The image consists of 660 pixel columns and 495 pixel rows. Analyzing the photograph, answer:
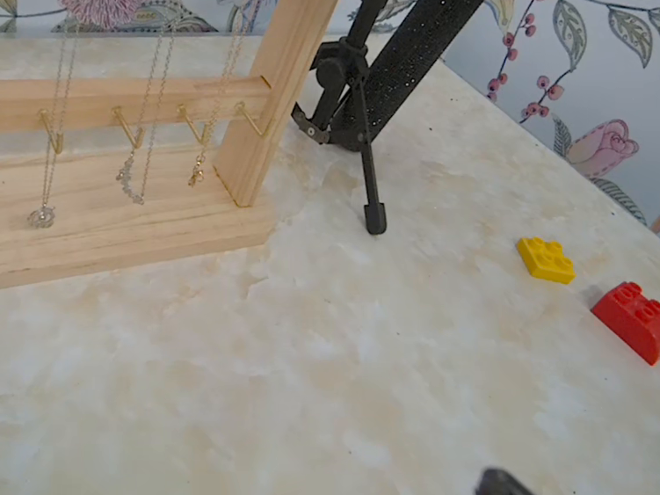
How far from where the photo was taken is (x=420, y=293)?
43.4cm

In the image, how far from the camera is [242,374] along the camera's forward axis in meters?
0.33

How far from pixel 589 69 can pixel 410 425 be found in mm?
520

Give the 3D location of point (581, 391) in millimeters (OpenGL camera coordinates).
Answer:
(149, -81, -436)

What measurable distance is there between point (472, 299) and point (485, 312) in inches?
0.45

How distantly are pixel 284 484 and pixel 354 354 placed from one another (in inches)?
3.69

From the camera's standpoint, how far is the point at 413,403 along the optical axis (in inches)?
14.41

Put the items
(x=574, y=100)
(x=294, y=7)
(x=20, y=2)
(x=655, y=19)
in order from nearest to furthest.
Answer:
(x=294, y=7)
(x=20, y=2)
(x=655, y=19)
(x=574, y=100)

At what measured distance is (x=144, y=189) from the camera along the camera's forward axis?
36.5 centimetres

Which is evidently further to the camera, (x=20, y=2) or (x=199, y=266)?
(x=20, y=2)

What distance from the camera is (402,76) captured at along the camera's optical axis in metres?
0.48

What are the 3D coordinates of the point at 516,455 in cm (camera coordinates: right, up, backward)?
(9.5, -10.4, -37.5)

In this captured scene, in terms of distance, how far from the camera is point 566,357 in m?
0.45

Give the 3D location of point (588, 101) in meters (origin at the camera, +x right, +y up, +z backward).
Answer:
(0.275, 0.157, -0.733)

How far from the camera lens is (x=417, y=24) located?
1.529ft

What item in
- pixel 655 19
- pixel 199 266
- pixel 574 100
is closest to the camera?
pixel 199 266

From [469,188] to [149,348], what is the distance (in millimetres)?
341

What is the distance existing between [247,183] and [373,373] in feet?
0.43

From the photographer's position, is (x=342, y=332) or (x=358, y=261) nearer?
(x=342, y=332)

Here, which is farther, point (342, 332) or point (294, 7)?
point (342, 332)

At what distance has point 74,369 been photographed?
0.926 ft

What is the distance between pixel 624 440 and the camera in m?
0.42

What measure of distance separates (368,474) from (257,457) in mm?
58
